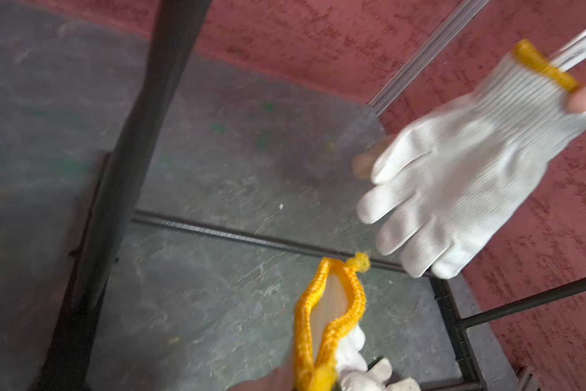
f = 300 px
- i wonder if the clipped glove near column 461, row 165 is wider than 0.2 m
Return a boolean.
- False
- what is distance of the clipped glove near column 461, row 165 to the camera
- 24.7 cm.
